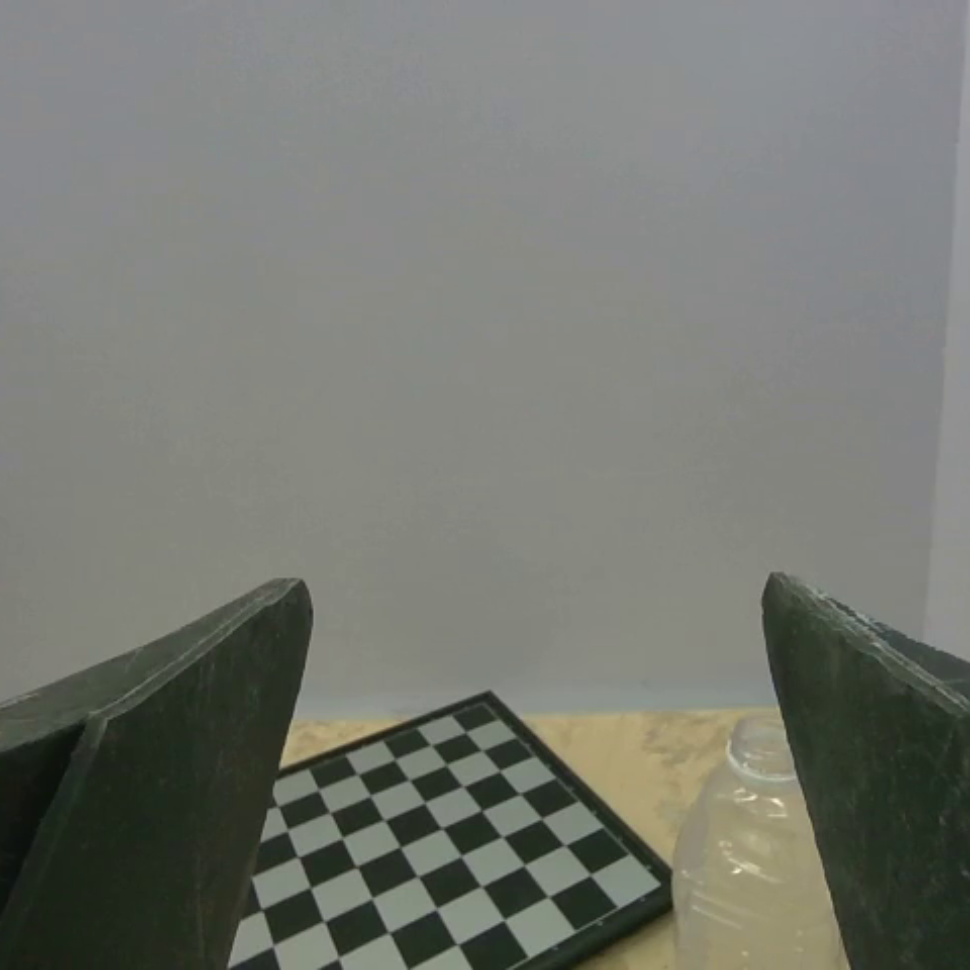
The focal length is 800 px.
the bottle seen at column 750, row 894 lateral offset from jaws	10 cm right.
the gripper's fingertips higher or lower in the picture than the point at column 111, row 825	Higher.
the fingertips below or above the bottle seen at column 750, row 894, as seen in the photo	Above.
